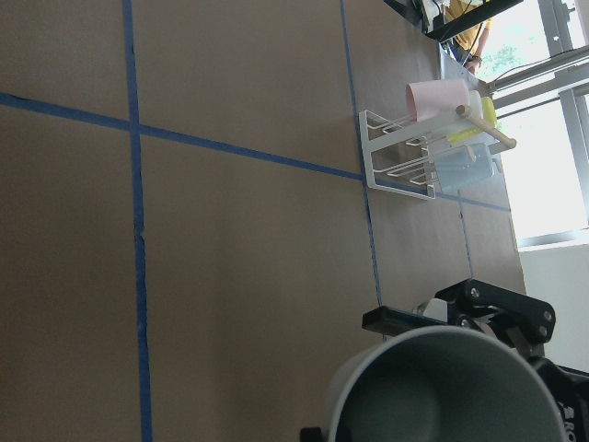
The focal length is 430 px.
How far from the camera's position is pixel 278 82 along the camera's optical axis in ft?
1.905

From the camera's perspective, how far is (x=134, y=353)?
368 millimetres

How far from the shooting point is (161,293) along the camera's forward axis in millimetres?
397

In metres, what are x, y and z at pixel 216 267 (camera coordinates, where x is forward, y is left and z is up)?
(0.448, 0.082, -0.046)

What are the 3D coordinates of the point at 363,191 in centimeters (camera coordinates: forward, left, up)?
(69.0, -11.0, 5.2)

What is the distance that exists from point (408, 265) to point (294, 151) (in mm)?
318

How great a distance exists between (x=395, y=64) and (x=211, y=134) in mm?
539

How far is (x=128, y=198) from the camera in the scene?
1.279ft

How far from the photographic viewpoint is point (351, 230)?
64.5 cm

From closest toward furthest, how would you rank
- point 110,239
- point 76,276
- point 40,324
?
point 40,324, point 76,276, point 110,239

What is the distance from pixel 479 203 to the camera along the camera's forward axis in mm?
1096

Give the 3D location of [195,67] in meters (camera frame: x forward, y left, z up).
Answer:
(0.476, 0.111, 0.174)

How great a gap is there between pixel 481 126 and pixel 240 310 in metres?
0.459

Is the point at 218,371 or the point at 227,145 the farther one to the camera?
the point at 227,145

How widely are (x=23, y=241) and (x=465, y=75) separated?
46.86 inches

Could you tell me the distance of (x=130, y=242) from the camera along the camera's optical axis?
1.259 feet

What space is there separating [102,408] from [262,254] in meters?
0.227

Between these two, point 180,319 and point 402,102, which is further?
point 402,102

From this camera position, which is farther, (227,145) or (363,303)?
(363,303)

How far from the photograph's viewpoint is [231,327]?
1.470ft

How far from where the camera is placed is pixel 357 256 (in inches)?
25.40

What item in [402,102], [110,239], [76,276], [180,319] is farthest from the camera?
[402,102]

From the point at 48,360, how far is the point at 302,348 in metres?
0.284
